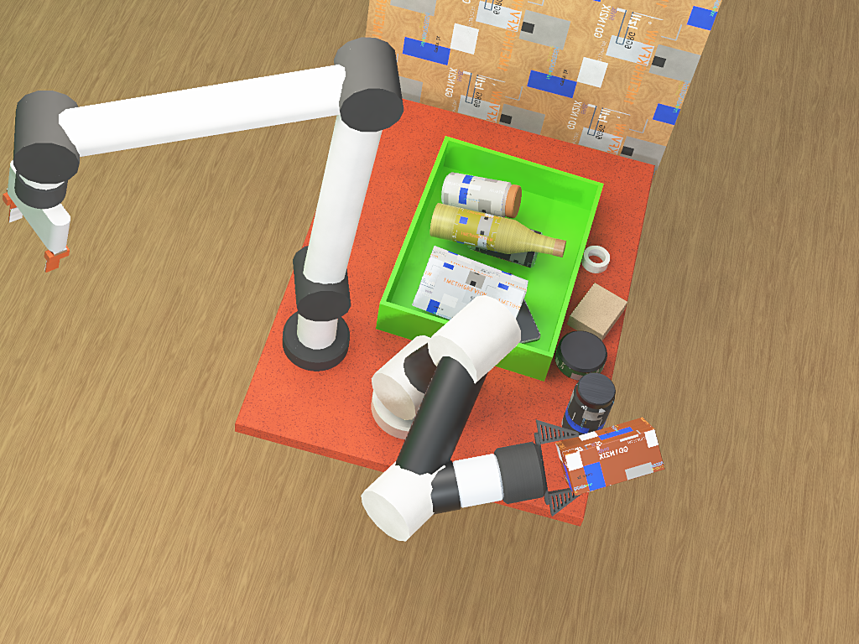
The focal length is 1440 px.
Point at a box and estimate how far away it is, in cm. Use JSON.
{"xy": [464, 283], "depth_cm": 239.8}
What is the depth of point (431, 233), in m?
2.49
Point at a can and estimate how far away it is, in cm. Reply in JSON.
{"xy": [580, 354], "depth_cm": 243.9}
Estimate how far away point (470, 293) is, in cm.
240.3
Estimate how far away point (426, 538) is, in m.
3.25
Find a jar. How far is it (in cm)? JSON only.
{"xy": [481, 194], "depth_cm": 251.3}
